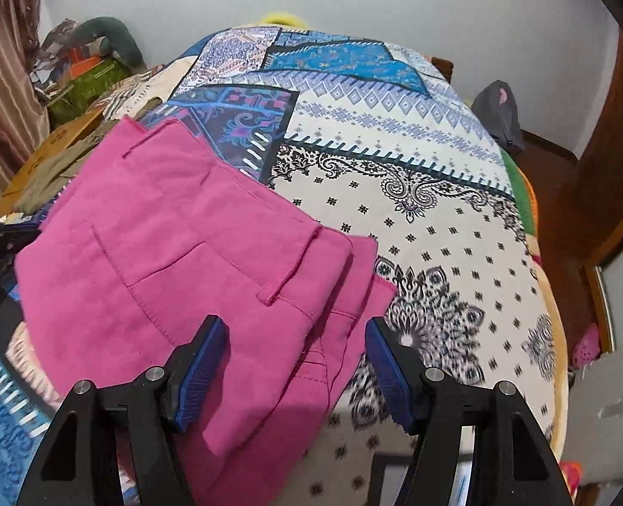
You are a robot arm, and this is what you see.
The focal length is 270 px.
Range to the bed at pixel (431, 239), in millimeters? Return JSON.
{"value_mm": 172}
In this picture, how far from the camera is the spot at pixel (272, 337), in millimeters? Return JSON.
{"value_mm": 110}
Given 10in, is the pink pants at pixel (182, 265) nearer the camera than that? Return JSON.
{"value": true}
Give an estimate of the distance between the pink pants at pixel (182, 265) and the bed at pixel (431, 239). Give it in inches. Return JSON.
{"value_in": 6.2}
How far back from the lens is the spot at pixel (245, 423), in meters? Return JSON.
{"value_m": 0.088}
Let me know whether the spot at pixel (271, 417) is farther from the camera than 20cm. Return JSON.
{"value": false}
